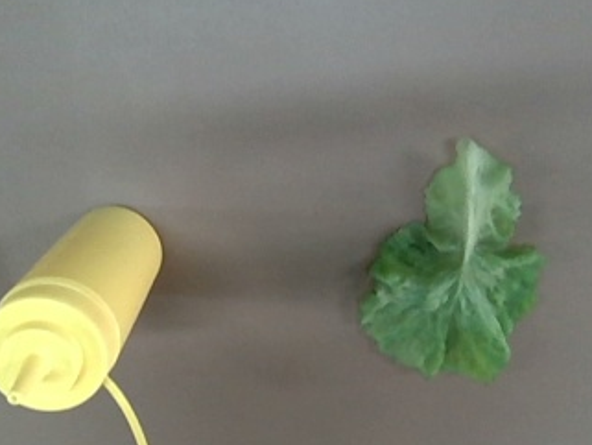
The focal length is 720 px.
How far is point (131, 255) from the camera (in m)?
0.432
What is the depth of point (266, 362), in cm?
52.7
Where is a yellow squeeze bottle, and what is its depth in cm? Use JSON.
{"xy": [54, 336], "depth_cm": 33.2}
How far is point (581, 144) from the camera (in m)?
0.465
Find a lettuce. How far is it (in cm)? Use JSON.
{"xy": [443, 307], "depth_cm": 49.3}
